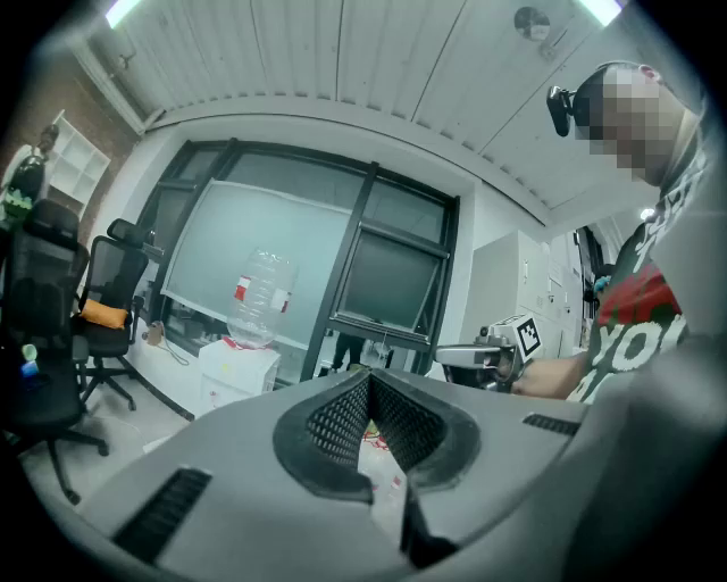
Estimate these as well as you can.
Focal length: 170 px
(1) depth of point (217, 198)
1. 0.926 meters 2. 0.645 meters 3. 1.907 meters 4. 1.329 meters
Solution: 4
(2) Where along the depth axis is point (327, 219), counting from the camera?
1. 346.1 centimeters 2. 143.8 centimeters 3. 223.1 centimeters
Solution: 2
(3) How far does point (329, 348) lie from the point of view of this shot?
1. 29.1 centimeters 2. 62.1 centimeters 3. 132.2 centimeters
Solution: 3
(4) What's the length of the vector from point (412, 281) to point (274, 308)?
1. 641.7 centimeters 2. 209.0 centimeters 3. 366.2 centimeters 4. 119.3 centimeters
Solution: 4
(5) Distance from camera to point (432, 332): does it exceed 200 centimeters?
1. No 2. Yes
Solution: 1
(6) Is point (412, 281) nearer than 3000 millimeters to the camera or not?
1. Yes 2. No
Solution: 1
